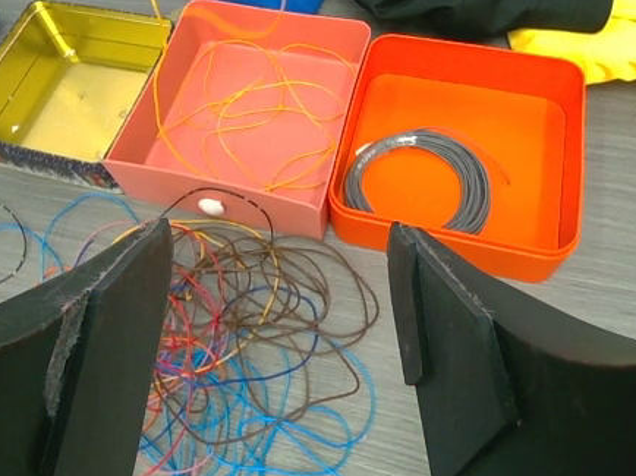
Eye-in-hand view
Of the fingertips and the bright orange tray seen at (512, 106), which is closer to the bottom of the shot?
The fingertips are nearer the bottom of the shot than the bright orange tray seen at (512, 106).
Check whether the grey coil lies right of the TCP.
Yep
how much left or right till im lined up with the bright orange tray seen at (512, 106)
205 mm to the right, approximately.
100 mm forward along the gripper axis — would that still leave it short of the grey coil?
Yep
